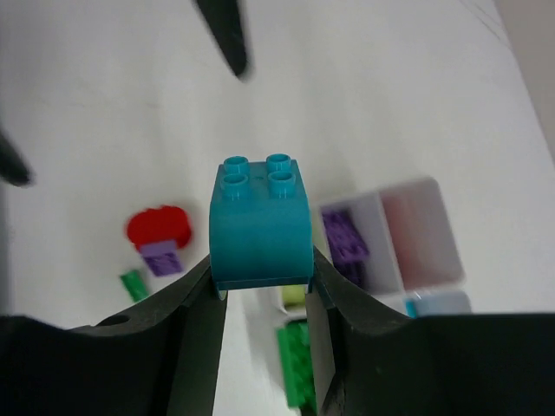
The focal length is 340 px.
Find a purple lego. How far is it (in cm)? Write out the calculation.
Location: (160, 257)
Edges: (146, 262), (176, 255)
Size in pixels = √((176 - 146)² + (262 - 255)²) = 31 px
Real size ≈ 3.0 cm
Depth = focal length × real size / size in pixels = 340 × 3.0 / 31 = 32.9 cm
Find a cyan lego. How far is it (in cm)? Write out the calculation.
Location: (261, 229)
Edges: (210, 224), (310, 217)
Size in pixels = √((310 - 210)² + (224 - 217)²) = 100 px
Real size ≈ 3.2 cm
Depth = focal length × real size / size in pixels = 340 × 3.2 / 100 = 10.9 cm
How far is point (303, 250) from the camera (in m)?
0.109
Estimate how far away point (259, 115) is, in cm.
42.6
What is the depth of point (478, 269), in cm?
42.8
